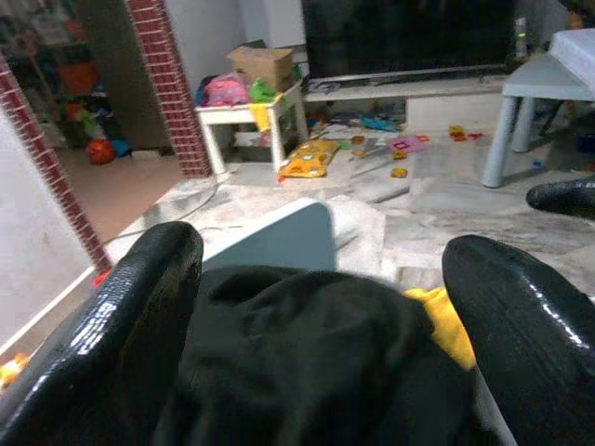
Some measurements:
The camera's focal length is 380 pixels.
- Need the farther of pixel x=180, y=255 and pixel x=349, y=362 from the camera.
- Pixel x=349, y=362.
- How much distance separates the camera from pixel x=173, y=297?
- 7.8 centimetres.
- Between pixel x=417, y=321 and pixel x=476, y=310, which is at greater depth?
- Pixel x=417, y=321.
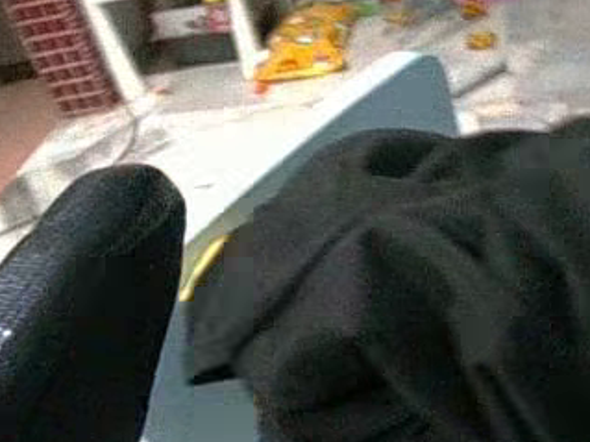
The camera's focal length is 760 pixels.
- Need the farther of pixel x=204, y=213 and pixel x=574, y=350 from the camera.
- Pixel x=204, y=213.
- How much distance separates the camera from pixel x=391, y=276?
- 24.2 centimetres.
- Between pixel x=502, y=296 and pixel x=49, y=354, which is at greater depth?
- Pixel x=502, y=296.
